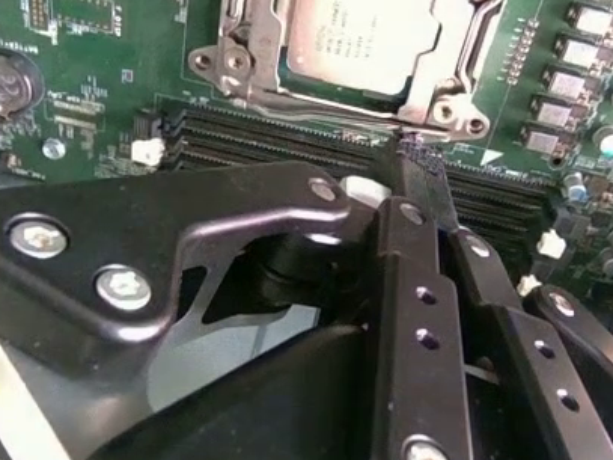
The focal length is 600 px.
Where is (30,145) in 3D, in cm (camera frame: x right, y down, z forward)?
(-10.2, -3.2, 23.0)

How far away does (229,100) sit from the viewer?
0.205 metres

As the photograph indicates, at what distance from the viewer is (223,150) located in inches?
8.46

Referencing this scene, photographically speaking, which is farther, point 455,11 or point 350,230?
point 455,11

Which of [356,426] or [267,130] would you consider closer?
[356,426]

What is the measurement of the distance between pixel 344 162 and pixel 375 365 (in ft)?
0.465

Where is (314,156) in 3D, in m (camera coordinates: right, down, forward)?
(0.003, -0.026, 0.211)

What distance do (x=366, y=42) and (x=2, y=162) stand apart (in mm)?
145

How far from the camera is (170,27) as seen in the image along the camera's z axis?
0.196 metres

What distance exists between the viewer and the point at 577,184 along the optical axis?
19.8cm

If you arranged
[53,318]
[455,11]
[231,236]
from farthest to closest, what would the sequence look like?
1. [455,11]
2. [231,236]
3. [53,318]

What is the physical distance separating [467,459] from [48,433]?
0.046 m

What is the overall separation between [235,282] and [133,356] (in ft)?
0.131

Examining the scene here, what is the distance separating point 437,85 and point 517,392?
128mm

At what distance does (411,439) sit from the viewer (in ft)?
0.215

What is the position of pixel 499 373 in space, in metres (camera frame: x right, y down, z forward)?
(0.030, 0.022, 0.089)

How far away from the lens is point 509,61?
185mm

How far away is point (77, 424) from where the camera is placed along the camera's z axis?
0.069m

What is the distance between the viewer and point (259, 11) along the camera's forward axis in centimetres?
18.1

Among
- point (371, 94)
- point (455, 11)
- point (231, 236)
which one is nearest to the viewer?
point (231, 236)

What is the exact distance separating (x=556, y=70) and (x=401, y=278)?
0.122 meters

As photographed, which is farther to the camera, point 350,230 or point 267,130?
point 267,130

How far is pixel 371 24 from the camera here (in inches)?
6.98
